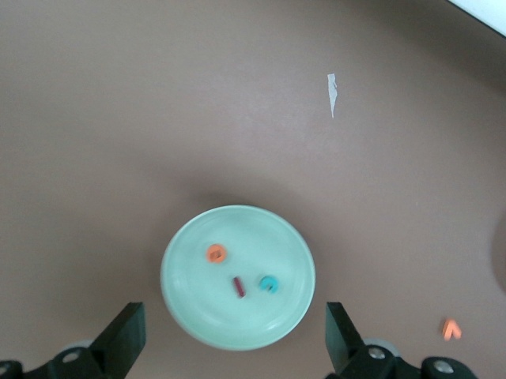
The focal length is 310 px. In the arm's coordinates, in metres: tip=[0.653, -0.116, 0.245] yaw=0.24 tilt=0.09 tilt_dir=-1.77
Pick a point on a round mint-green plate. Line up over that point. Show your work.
Round mint-green plate: pixel (264, 246)
Where the gripper would land: (254, 212)
Gap right in the image ~ 0.012 m
Gap up in the image ~ -0.050 m
Image right, in the arm's axes = (cos(yaw), sin(yaw)) = (cos(0.24), sin(0.24)) = (0.971, 0.238)
Image up, in the arm's axes = (-sin(yaw), cos(yaw)) = (-0.238, 0.971)
Move = gap right * image right + gap up * image up = 0.012 * (0.971, 0.238) + (-0.050) * (-0.238, 0.971) = (0.024, -0.046) m
Goal = tip + move = (0.653, -0.116) + (0.024, -0.046) = (0.677, -0.162) m
Length of the move = sqrt(0.024**2 + (-0.046)**2) = 0.052 m
Already lined up (within 0.02 m)? 0.052 >= 0.02, so no
